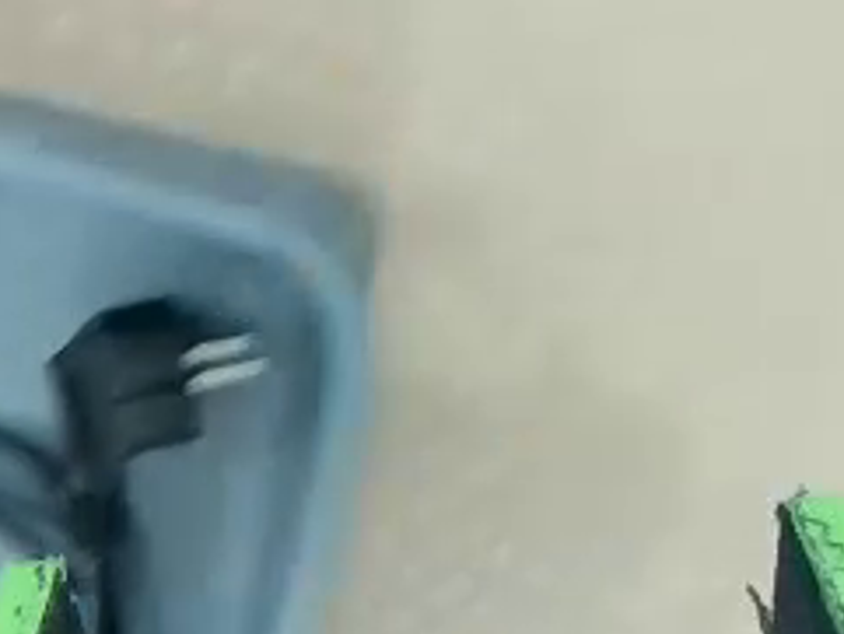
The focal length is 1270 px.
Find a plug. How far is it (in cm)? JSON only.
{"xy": [131, 376], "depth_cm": 28.9}
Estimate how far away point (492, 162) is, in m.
0.32
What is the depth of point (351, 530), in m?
0.34
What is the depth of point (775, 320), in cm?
32.5
